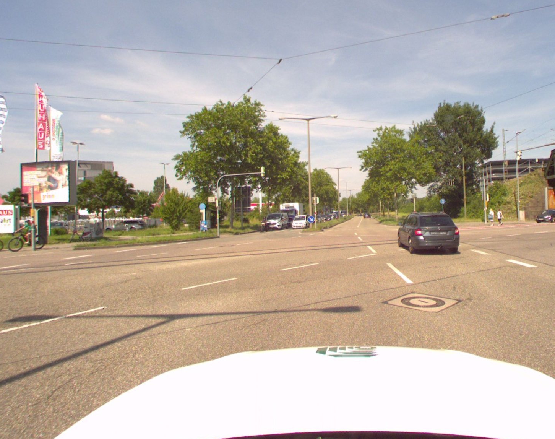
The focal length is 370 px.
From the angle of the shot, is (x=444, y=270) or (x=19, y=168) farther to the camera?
(x=19, y=168)

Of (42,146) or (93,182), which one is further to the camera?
(93,182)

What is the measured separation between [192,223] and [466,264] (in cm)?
4421

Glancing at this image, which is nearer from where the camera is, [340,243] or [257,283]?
[257,283]

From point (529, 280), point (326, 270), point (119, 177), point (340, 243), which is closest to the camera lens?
point (529, 280)

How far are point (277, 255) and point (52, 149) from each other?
105ft

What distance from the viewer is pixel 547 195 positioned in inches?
1585

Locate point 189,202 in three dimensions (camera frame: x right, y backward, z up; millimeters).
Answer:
(-9926, -46072, 1974)

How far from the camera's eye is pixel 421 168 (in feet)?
153

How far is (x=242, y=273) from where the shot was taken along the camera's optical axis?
972 cm

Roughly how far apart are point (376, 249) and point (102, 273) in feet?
29.9

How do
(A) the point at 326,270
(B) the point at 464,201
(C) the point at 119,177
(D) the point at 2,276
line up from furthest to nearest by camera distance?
(B) the point at 464,201
(C) the point at 119,177
(D) the point at 2,276
(A) the point at 326,270

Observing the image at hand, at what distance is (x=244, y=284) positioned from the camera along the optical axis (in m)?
8.34

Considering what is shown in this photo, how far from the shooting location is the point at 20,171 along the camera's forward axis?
27.2m

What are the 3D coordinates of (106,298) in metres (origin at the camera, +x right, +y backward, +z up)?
(-3.06, -7.59, -1.43)

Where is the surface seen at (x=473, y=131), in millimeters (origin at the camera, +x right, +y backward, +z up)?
(28448, -49406, 12540)

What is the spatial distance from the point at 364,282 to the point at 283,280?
1844 mm

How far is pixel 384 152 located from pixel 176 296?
41742 millimetres

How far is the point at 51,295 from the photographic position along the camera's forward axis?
8.36 meters

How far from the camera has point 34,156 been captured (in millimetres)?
31821

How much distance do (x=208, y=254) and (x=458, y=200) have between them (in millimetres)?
46543

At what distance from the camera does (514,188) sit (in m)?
44.8

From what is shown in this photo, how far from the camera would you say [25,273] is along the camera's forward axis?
40.8 ft
